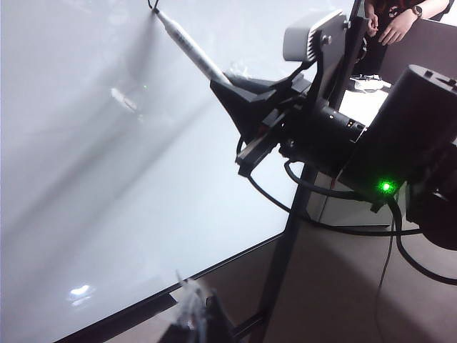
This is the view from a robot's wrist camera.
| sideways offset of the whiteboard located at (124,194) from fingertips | 14.3 centimetres to the left |
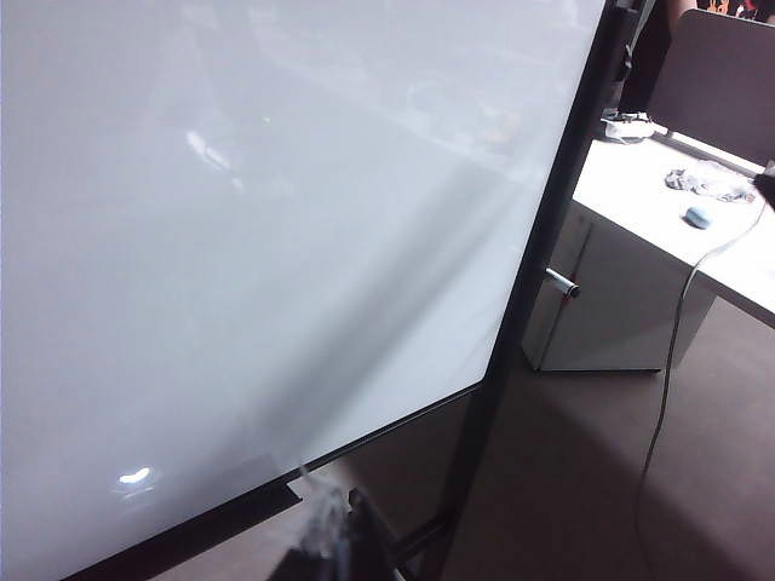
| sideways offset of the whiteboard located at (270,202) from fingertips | 8.9 centimetres to the left |
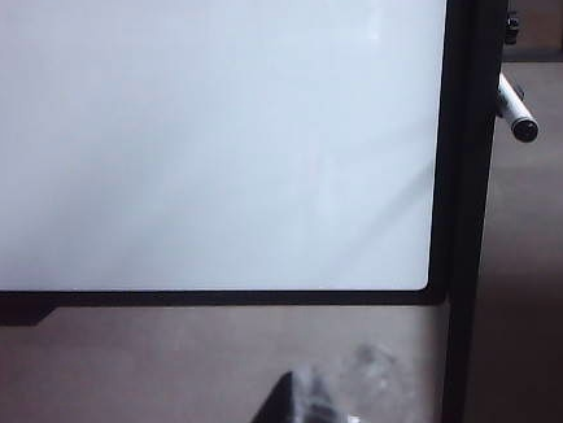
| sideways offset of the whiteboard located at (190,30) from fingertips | 11.0 centimetres to the left |
